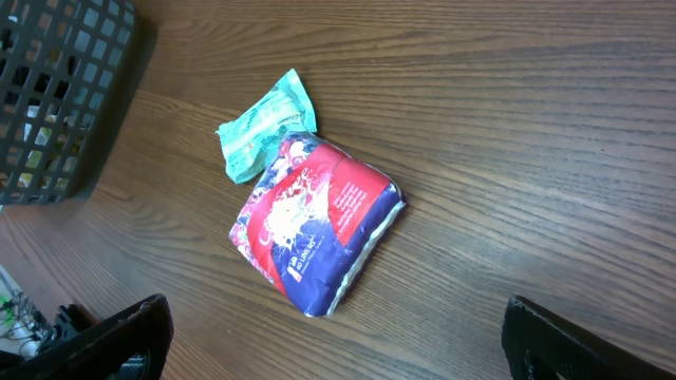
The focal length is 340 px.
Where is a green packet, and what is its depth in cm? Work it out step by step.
Pixel: (282, 112)
Edge pixels: (225, 157), (308, 97)
Size in pixels = sqrt((308 - 225)**2 + (157 - 97)**2) = 102 px
Actual size ~ 11.6 cm
Depth = focal length * actual size / size in pixels = 340 * 11.6 / 102 = 38.7 cm
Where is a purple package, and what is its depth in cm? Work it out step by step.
Pixel: (324, 205)
Edge pixels: (270, 281), (352, 159)
Size in pixels = sqrt((352 - 270)**2 + (281 - 159)**2) = 147 px
Actual size ~ 13.1 cm
Depth = focal length * actual size / size in pixels = 340 * 13.1 / 147 = 30.3 cm
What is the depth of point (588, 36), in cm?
26.2
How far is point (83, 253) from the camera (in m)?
0.57
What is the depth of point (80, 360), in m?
0.06
